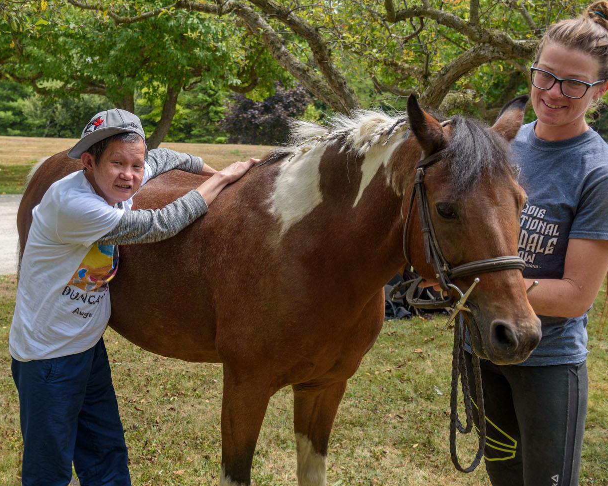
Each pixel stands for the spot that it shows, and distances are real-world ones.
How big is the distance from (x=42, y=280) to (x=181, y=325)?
1.97 ft

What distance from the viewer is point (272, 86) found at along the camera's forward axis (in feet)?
60.9

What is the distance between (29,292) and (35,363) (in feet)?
0.96

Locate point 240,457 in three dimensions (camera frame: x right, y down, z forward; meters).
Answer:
(-0.26, 0.88, 2.44)

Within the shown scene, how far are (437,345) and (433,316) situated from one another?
105 centimetres

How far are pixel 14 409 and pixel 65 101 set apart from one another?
35002 mm

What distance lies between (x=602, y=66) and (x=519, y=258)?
722 mm

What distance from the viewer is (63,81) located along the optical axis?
17.9 m

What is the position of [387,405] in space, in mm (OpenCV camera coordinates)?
(698, 1356, 4908)

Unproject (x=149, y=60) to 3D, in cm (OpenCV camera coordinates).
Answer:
(-431, -509, 1641)

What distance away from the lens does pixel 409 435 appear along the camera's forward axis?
439cm

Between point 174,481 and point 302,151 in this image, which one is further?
point 174,481

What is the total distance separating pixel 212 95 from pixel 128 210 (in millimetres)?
33133

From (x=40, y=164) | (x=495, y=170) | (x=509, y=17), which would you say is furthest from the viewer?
(x=509, y=17)

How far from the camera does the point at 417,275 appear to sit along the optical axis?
96.5 inches

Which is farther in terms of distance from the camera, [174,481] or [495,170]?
[174,481]

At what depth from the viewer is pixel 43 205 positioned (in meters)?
2.40

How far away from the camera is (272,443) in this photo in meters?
4.21

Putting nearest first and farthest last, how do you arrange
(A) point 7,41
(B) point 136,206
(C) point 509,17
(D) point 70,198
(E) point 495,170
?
(E) point 495,170 → (D) point 70,198 → (B) point 136,206 → (C) point 509,17 → (A) point 7,41

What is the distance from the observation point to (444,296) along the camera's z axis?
1.84 meters

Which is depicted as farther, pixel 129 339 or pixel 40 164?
pixel 40 164

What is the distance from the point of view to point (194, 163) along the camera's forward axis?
3298mm

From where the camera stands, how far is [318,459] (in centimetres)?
280
